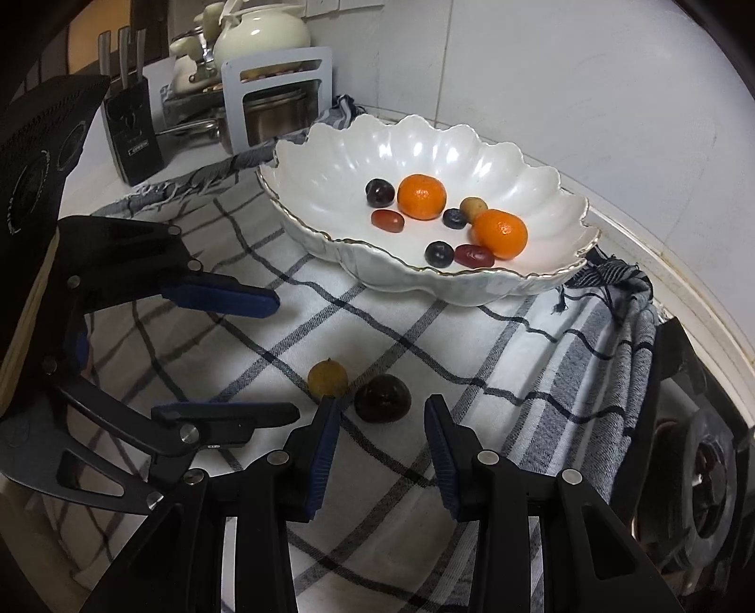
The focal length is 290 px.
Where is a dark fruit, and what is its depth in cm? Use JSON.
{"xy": [383, 399], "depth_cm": 13.9}
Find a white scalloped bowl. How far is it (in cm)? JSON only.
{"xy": [318, 179], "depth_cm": 25.0}
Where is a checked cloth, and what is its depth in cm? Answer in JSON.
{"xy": [549, 382], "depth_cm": 15.3}
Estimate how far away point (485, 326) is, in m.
0.193
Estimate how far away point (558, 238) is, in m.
0.212
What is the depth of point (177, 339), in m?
0.170
